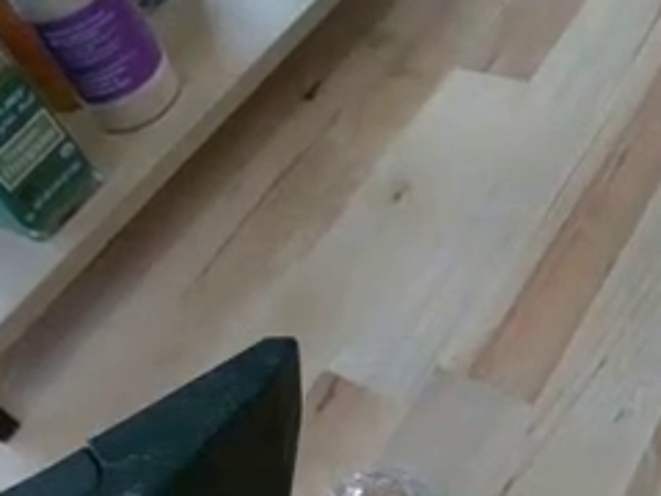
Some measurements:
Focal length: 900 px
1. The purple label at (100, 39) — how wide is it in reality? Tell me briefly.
The real-world width of the purple label at (100, 39) is close to 4.2 cm.
